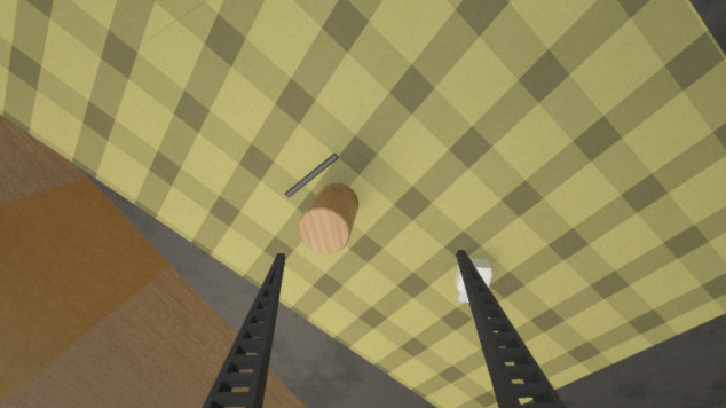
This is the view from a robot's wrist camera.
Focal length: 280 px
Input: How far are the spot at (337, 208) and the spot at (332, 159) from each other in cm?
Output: Roughly 4.8 cm.
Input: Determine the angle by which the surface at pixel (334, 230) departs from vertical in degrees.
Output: Roughly 90 degrees.
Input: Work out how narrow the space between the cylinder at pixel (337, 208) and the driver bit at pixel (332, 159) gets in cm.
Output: Roughly 1.0 cm.
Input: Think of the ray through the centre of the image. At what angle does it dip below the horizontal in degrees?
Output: Roughly 67 degrees.
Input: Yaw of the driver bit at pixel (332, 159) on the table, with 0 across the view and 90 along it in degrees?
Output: Roughly 38 degrees.
